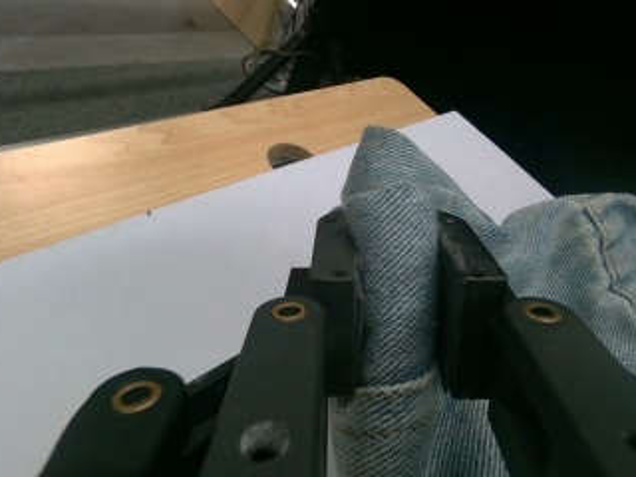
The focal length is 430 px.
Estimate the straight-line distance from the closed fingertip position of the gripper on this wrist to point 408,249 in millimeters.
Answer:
25

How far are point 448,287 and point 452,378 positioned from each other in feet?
0.057

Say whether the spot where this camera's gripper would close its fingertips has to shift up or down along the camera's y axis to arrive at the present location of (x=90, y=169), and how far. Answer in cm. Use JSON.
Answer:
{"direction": "up", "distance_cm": 5.6}

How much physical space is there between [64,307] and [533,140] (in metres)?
1.018

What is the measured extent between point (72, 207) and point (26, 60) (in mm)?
1318

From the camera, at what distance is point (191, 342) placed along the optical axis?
244 millimetres

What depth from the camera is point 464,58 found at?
107.6 centimetres

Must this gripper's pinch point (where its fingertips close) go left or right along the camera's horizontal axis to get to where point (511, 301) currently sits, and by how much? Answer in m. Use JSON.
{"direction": "right", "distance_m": 0.017}

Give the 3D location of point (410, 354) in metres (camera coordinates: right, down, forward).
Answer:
(0.018, 0.023, 0.084)

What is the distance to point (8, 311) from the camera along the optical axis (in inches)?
8.83

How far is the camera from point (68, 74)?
1.320m

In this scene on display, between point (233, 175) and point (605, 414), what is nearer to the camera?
point (605, 414)

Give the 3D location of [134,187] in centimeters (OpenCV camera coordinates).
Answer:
(-13.4, -3.7, 32.1)

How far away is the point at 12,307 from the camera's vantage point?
0.226m

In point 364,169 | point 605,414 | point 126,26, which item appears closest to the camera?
point 605,414

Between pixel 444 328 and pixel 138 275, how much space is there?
21.8 cm

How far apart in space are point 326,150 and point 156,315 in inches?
9.52

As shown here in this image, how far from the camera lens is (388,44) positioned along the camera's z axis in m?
1.262

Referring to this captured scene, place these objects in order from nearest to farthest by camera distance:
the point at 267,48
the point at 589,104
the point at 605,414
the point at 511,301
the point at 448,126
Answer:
the point at 605,414 → the point at 511,301 → the point at 448,126 → the point at 589,104 → the point at 267,48

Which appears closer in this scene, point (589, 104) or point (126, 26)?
point (589, 104)

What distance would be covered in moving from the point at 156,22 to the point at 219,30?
0.241 m

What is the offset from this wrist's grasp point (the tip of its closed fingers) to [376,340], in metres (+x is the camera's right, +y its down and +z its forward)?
(-0.005, 0.014, -0.027)

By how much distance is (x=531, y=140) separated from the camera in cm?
98.2

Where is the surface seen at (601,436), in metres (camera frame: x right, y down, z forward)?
(0.032, 0.022, 0.046)

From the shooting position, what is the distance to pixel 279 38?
177.8 cm

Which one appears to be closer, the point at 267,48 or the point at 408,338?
the point at 408,338

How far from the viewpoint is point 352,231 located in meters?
0.094
